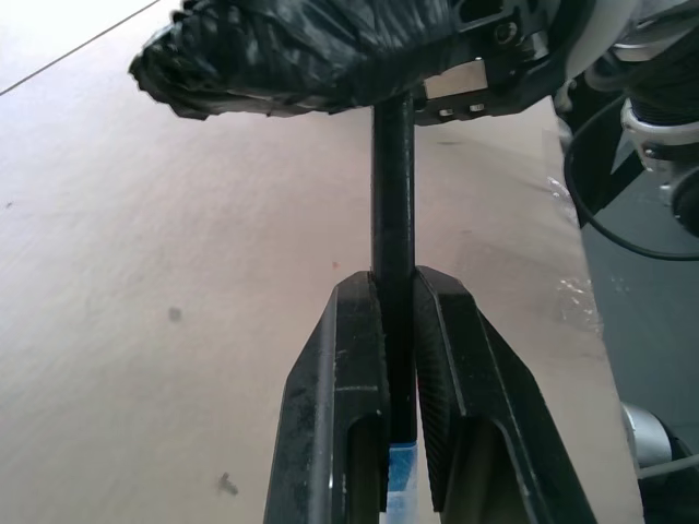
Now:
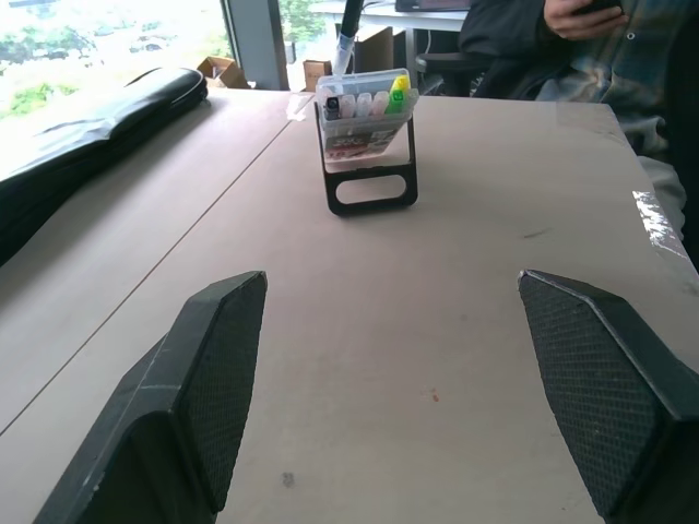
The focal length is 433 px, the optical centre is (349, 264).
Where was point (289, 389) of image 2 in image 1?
[193, 244]
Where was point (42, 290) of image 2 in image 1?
out of view
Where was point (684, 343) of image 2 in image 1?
[559, 267]
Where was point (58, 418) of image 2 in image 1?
out of view
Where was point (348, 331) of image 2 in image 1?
[264, 201]
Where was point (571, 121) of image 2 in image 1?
hidden
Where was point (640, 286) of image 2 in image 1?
[535, 217]
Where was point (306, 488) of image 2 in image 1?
[200, 335]
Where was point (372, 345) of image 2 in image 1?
[286, 219]
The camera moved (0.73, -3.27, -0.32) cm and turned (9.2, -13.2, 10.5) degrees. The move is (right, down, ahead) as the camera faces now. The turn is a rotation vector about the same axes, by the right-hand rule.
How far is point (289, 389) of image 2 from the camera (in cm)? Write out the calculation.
Match in image 1: (193, 244)
Lens distortion: small
Without the rotation = (193, 244) rotated by (-9.2, 13.2, -10.5) degrees = (303, 332)
Disparity in y = 332 − 389 = -57 px
Pixels from centre = 332 − 264 = 68 px
Depth = (focal length × move down − pixels from centre × move ahead) / disparity = (433 × (-3.27) − 68 × (-0.32)) / (-57) = (-1415.91 − (-21.76)) / (-57) = -1394.15 / (-57) = 24.5 cm
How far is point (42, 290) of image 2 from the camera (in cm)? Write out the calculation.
Match in image 1: out of view, so can't triangulate
Depth ≈ 31.5 cm
